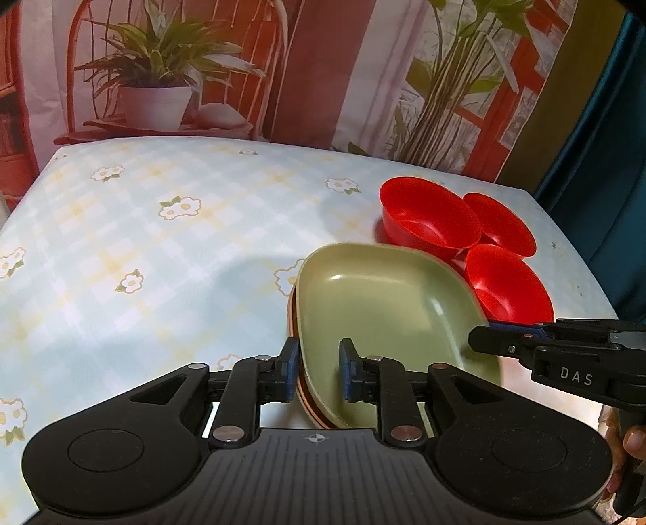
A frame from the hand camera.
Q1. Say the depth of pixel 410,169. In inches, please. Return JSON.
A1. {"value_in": 19.0}

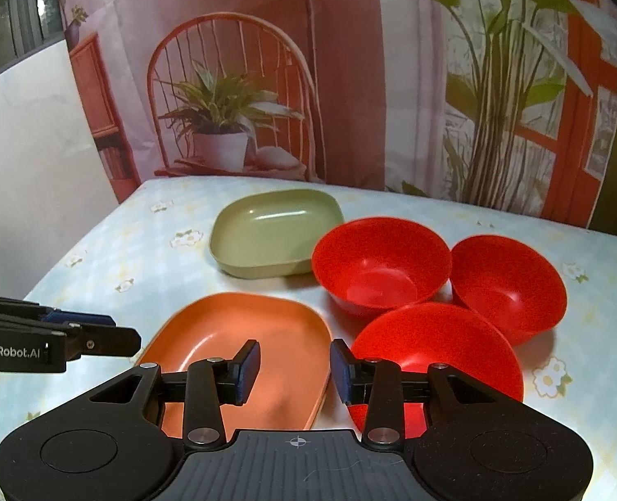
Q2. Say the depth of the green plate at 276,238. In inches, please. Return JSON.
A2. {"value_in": 14.4}

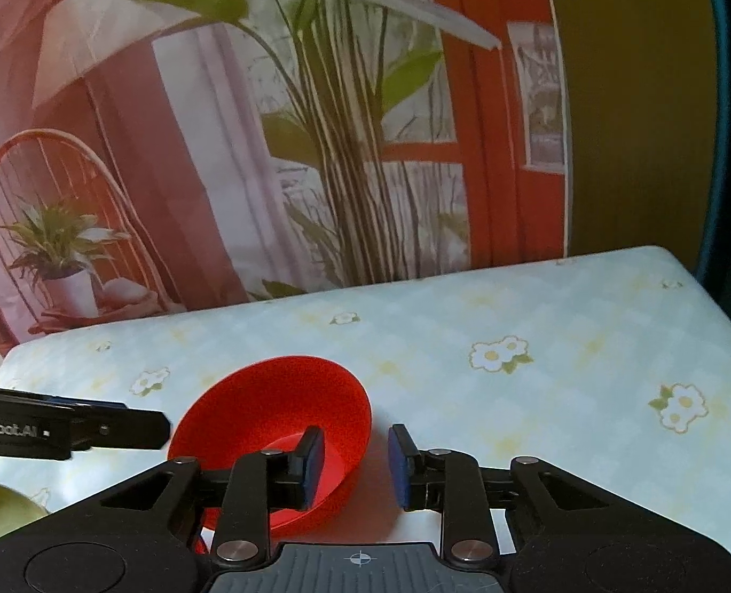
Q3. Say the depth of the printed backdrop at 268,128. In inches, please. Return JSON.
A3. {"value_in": 14.9}

